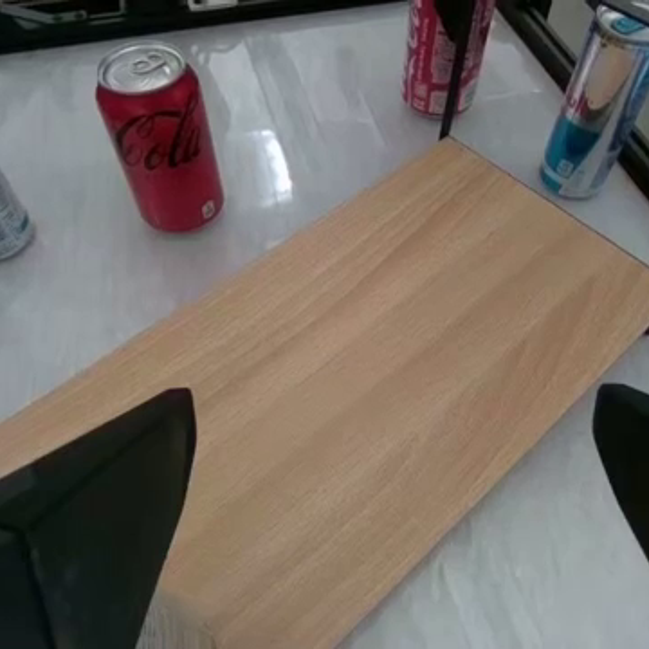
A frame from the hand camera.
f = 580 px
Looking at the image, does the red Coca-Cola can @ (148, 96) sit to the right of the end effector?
No.
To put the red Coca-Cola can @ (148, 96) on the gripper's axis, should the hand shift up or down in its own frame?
Up.
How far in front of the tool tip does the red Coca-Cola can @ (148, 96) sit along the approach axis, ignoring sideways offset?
Roughly 280mm.
